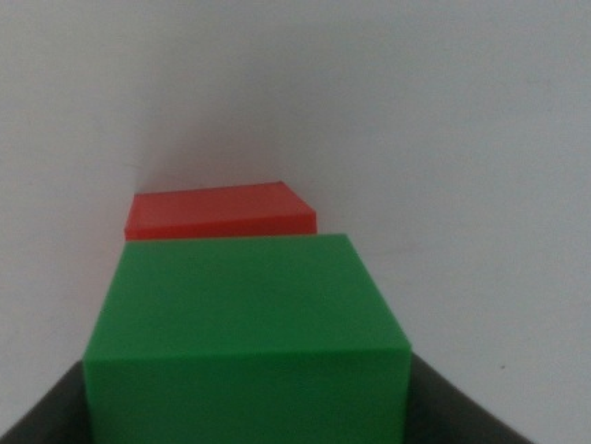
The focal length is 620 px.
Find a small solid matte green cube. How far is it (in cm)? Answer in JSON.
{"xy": [245, 363], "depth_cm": 9.4}
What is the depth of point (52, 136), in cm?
18.2
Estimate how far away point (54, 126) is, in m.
0.181
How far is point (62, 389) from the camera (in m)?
0.101
